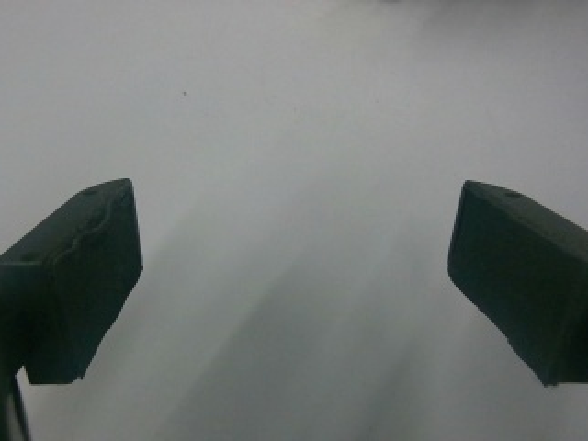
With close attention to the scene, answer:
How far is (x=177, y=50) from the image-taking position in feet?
0.686

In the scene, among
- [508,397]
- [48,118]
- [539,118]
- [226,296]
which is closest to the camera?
[508,397]

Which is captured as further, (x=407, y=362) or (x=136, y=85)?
(x=136, y=85)

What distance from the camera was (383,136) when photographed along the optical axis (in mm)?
162

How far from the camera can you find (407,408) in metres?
0.108

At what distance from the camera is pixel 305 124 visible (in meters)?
0.170

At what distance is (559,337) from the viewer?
72mm

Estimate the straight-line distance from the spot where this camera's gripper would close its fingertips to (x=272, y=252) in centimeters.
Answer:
3.4

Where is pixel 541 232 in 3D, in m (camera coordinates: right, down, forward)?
(0.045, 0.002, 0.075)

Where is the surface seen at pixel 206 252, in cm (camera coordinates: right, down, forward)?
(-3.1, 1.1, 14.0)

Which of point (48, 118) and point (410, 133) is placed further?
point (48, 118)

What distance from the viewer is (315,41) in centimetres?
20.0

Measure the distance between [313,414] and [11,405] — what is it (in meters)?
0.080

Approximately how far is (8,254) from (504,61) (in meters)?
0.195

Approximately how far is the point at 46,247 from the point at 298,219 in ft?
0.293

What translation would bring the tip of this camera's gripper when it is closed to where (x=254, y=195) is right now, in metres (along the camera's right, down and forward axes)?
(-0.013, -0.005, 0.044)

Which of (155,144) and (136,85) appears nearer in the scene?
(155,144)

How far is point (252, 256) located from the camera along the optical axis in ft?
0.451

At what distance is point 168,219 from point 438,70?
133 millimetres

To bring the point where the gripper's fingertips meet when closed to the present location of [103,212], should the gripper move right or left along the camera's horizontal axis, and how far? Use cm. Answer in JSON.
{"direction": "left", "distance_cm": 3.7}

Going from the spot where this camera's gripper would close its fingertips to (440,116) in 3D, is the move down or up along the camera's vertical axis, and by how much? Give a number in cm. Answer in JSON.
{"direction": "up", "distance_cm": 3.7}

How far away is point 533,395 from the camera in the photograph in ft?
0.352

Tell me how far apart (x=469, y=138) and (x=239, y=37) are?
0.127 metres

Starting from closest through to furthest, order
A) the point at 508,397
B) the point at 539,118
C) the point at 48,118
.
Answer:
the point at 508,397, the point at 539,118, the point at 48,118

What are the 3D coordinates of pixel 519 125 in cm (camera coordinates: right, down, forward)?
(8.6, -3.6, 15.8)

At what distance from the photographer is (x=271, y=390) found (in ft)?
0.372

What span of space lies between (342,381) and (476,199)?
2.40 inches
